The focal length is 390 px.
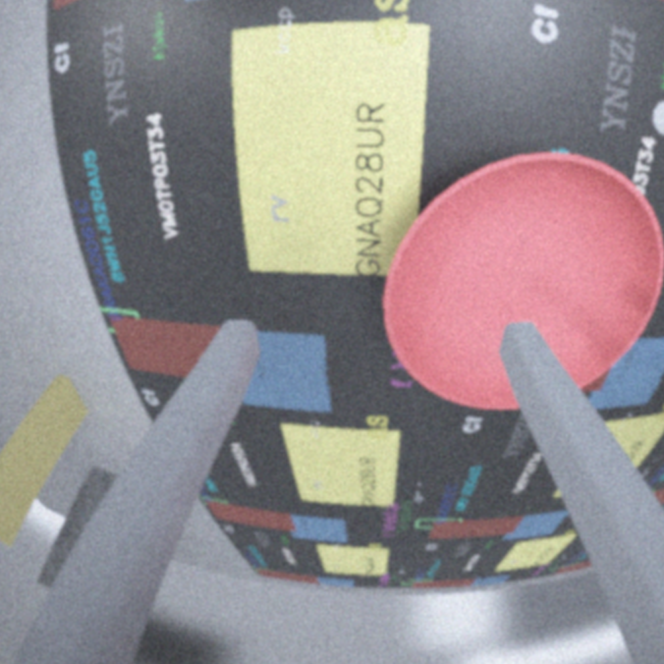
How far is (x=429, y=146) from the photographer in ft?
0.62

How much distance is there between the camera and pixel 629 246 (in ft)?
0.60

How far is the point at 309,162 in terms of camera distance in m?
0.21

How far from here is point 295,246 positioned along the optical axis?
0.791 feet

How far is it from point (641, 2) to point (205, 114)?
27.2 cm

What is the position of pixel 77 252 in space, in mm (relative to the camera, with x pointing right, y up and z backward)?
(-1022, 269, -1288)

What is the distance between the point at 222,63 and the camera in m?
0.18

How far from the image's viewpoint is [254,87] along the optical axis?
0.600 ft

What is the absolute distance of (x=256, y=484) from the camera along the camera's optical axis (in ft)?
1.44

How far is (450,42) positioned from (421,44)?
0.02 meters

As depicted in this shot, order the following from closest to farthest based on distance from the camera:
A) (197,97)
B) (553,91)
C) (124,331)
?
(553,91), (197,97), (124,331)

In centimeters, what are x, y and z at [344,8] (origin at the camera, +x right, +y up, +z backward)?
(0.0, 16.5, -15.0)

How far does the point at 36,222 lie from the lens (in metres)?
1.24

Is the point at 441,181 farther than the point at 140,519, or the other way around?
the point at 441,181

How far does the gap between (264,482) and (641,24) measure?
538 mm

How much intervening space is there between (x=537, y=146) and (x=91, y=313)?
174.6cm

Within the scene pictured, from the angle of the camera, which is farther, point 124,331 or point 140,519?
point 124,331
